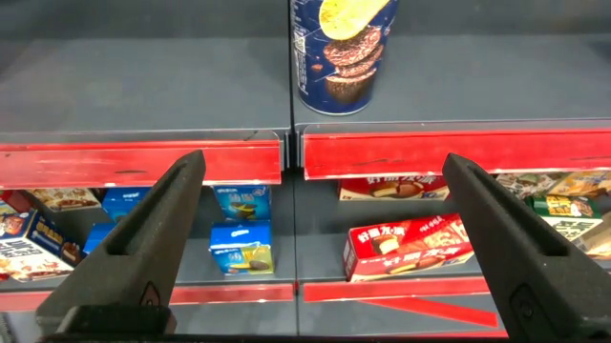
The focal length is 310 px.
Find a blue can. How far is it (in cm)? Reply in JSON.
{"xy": [340, 27], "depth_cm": 20.8}
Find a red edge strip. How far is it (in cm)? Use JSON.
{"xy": [279, 292], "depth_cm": 55.0}
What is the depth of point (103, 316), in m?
0.061
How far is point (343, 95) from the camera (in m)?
0.250
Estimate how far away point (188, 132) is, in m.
0.256
